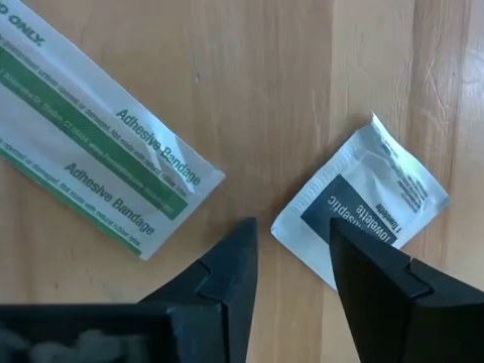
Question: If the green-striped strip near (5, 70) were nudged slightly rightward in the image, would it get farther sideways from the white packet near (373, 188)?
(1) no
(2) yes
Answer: 1

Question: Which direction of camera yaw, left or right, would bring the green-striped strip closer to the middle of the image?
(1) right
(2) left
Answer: 2

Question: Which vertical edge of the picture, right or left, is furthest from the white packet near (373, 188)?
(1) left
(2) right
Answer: 1

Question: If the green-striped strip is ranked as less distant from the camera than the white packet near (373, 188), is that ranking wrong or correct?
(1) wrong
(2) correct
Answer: 2

